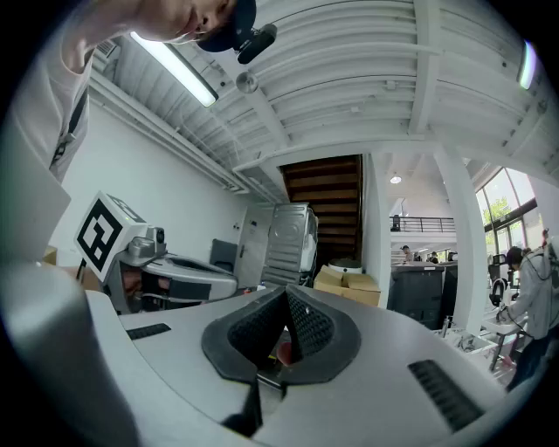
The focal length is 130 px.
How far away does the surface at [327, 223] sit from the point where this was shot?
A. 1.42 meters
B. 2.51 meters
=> B. 2.51 meters
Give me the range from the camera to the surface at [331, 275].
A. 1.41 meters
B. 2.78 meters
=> A. 1.41 meters
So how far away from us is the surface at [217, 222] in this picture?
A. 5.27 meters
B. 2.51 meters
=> B. 2.51 meters
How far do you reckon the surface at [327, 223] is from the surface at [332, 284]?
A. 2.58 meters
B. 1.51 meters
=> B. 1.51 meters
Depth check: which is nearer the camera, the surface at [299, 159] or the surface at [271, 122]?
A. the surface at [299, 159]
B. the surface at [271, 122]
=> B. the surface at [271, 122]
